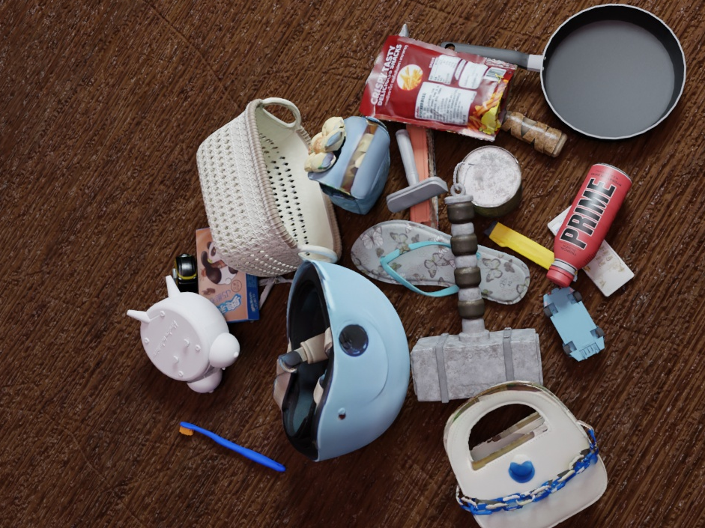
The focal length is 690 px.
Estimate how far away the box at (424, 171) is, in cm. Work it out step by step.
Edge pixels: (420, 126), (424, 224)
True span ≈ 14.7 cm
Apparent span = √((424 − 420)² + (224 − 126)²) = 98 px
Distance = focal length × true span / apparent span = 690 × 14.7 / 98 = 103.5 cm
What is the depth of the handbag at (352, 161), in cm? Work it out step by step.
Edge pixels: (383, 125), (332, 202)
True span ≈ 13.1 cm
Apparent span = √((383 − 332)² + (202 − 125)²) = 92 px
Distance = focal length × true span / apparent span = 690 × 13.1 / 92 = 98.2 cm
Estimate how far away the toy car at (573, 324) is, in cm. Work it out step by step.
Edge pixels: (555, 287), (591, 356)
True span ≈ 11.0 cm
Apparent span = √((591 − 555)² + (356 − 287)²) = 78 px
Distance = focal length × true span / apparent span = 690 × 11.0 / 78 = 97.3 cm
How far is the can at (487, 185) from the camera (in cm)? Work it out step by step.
Edge pixels: (488, 145), (488, 217)
True span ≈ 10.6 cm
Apparent span = 217 − 145 = 72 px
Distance = focal length × true span / apparent span = 690 × 10.6 / 72 = 101.6 cm
